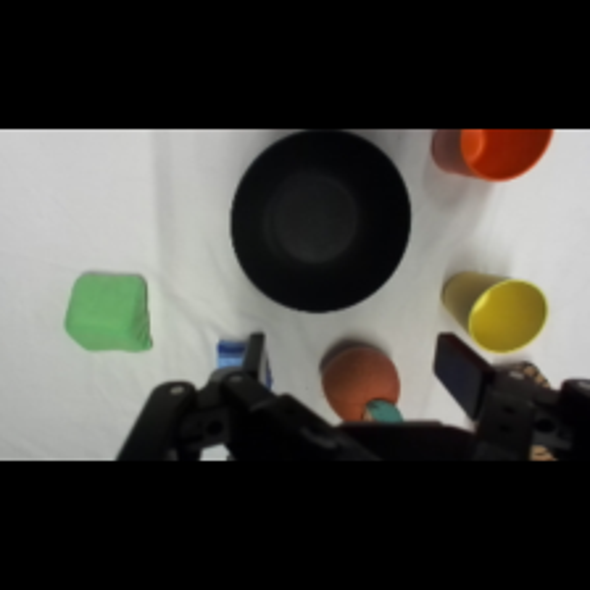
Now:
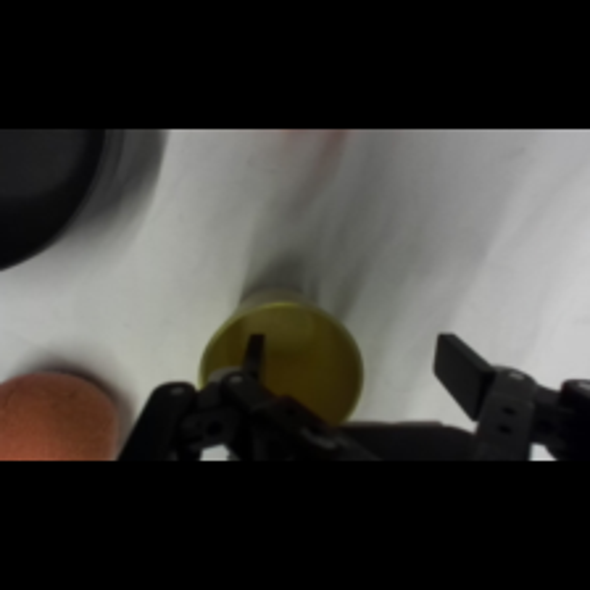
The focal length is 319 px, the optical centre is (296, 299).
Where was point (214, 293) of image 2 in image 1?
[425, 285]
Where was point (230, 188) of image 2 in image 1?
[427, 227]
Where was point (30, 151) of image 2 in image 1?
[326, 238]
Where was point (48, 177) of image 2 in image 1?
[336, 248]
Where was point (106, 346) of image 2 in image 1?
[370, 327]
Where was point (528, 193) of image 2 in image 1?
out of view
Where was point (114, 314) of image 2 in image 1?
[373, 309]
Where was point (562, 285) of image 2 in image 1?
out of view
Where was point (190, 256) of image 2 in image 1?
[410, 268]
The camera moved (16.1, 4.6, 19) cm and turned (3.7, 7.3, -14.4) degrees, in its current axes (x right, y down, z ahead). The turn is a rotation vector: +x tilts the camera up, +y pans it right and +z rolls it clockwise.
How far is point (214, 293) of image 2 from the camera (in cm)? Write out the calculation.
Match in image 1: (425, 285)
Lens distortion: small
Without the rotation = (425, 285) rotated by (-3.7, -7.3, 14.4) degrees = (377, 332)
Shift in x = 377 - 214 = 163 px
Pixels from centre = 377 - 296 = 81 px
Depth = (focal length × move right - pixels from centre × move ahead) / shift = (319 × 16.1 - 81 × 19) / 163 = (5135.9 - 1539) / 163 = 3596.9 / 163 = 22.1 cm
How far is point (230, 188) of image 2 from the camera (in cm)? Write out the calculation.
Match in image 1: (427, 227)
Lens distortion: small
Without the rotation = (427, 227) rotated by (-3.7, -7.3, 14.4) degrees = (391, 279)
Shift in x = 391 - 230 = 161 px
Pixels from centre = 391 - 296 = 95 px
Depth = (focal length × move right - pixels from centre × move ahead) / shift = (319 × 16.1 - 95 × 19) / 161 = (5135.9 - 1805) / 161 = 3330.9 / 161 = 20.7 cm
